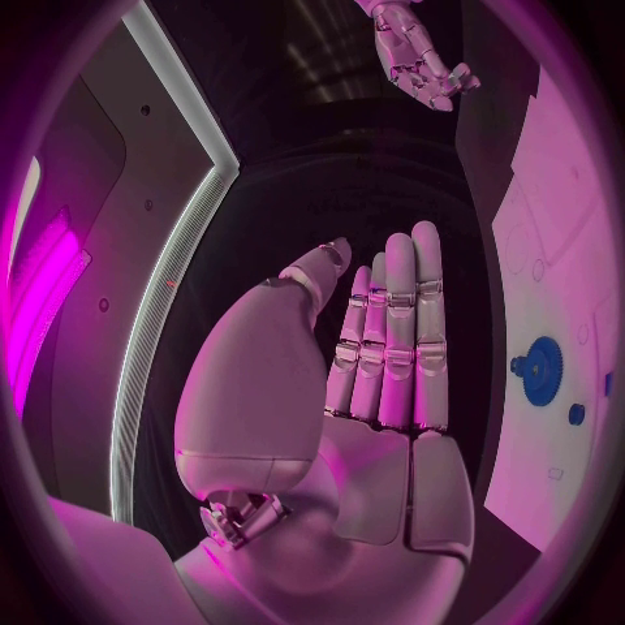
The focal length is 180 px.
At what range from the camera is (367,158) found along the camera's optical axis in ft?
2.33

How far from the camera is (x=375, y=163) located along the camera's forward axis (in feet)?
2.23

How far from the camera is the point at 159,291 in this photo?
1.00 m

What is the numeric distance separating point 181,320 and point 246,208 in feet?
2.39

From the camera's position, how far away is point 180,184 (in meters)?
1.02

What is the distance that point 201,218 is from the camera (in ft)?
3.92

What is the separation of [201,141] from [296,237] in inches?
53.38

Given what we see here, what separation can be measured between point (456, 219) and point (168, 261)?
5.583 feet

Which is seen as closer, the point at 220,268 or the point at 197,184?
the point at 220,268

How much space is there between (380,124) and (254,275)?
3.207ft

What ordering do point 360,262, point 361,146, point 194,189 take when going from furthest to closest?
1. point 194,189
2. point 361,146
3. point 360,262

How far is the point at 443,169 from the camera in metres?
0.53

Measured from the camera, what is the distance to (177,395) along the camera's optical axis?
2.570 feet

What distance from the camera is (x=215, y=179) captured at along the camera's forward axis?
124.1 centimetres

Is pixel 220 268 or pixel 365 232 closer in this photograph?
pixel 365 232

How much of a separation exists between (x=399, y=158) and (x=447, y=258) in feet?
1.59

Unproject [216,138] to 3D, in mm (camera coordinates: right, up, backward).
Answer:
(-912, 1298, -1164)

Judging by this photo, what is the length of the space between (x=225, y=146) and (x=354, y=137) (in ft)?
4.10

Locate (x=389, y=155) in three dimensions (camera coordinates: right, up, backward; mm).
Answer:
(358, 602, -663)

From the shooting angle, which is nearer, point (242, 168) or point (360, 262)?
point (360, 262)

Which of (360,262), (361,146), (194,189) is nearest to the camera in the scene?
(360,262)

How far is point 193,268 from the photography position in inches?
43.08

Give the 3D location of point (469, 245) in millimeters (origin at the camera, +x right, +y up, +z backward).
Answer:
(496, 174, -417)
